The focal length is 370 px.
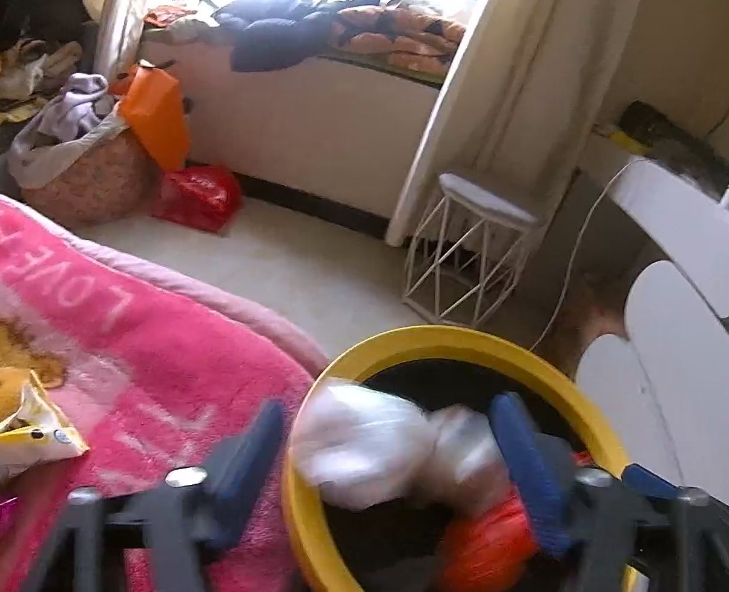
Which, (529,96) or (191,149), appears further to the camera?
(191,149)

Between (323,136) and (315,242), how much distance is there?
40.7cm

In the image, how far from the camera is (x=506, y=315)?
4.258ft

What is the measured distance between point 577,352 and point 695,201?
55.7cm

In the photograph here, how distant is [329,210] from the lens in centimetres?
149.5

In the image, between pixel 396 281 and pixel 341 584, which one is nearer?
pixel 341 584

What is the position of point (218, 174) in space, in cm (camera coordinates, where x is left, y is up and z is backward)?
(59.3, 49.5, -137.2)

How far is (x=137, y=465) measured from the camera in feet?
0.568

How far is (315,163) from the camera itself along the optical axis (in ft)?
4.554

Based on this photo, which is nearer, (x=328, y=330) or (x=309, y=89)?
(x=328, y=330)

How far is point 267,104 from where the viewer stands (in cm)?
127.4

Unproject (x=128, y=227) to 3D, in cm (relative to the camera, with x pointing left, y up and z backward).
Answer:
(86.4, 25.6, -115.2)

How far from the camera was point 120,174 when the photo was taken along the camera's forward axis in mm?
1088

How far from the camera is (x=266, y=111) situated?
4.235 ft

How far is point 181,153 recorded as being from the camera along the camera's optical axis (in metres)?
1.272

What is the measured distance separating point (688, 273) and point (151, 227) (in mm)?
1534

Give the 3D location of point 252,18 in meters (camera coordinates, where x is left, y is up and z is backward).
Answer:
(0.449, 1.076, -1.100)

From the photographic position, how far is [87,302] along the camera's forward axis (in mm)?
247

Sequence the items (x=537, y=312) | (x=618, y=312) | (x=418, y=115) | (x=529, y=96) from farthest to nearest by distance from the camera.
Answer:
(x=537, y=312), (x=418, y=115), (x=529, y=96), (x=618, y=312)

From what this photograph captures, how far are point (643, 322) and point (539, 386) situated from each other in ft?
1.468

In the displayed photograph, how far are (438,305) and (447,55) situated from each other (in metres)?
0.847

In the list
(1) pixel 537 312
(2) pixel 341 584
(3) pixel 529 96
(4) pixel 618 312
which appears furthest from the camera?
(1) pixel 537 312

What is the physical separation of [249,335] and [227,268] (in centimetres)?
93.0
